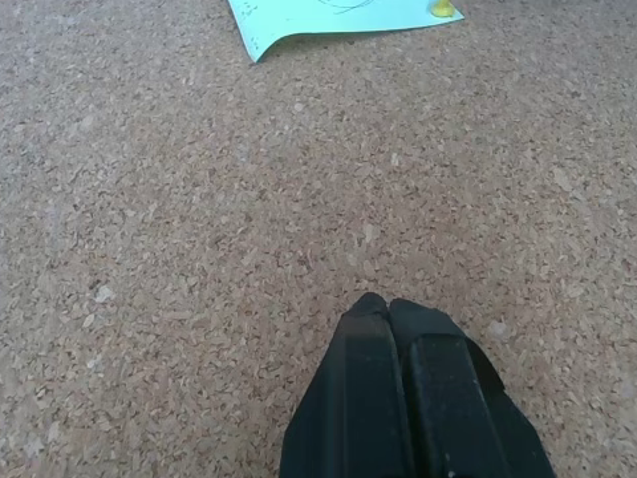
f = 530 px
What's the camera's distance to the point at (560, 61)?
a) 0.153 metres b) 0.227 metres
a
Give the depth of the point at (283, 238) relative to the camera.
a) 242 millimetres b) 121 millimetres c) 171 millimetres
b
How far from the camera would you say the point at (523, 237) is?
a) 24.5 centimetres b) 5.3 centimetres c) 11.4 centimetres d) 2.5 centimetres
c
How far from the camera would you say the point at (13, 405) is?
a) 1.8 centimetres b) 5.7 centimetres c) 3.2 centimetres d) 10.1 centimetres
d
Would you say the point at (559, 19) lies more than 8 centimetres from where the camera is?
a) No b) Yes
b
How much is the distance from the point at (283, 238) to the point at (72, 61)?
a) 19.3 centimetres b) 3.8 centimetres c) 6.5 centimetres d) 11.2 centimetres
d
